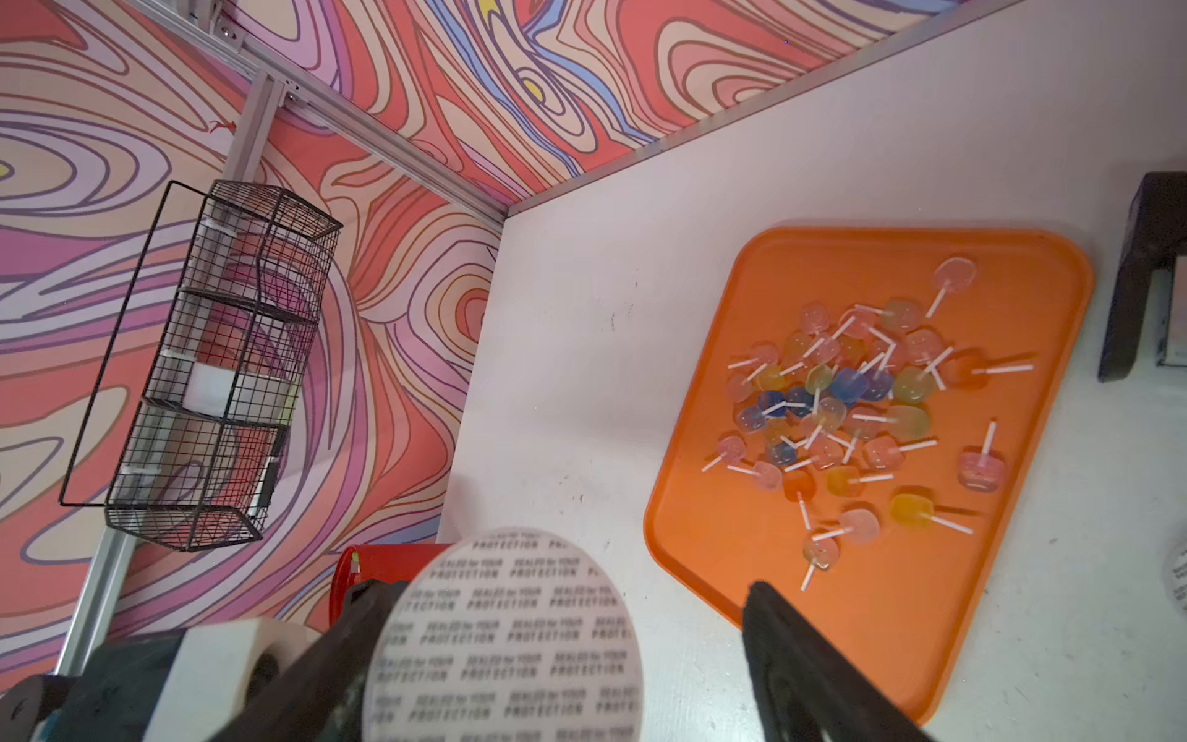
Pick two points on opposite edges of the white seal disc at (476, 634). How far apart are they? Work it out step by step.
Actual size: about 5.1 cm
Edge pixels: (381, 634), (635, 634)
Size in pixels = 635 - 381 = 254 px
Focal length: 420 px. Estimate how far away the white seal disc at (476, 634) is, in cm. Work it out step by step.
Distance = focal length * actual size / size in pixels = 420 * 5.1 / 254 = 8.4 cm
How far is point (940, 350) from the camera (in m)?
0.282
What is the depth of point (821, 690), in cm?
6.8
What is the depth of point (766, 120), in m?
0.428
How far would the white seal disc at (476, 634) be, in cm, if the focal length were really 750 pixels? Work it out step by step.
Distance = focal length * actual size / size in pixels = 750 * 5.1 / 254 = 15.1 cm
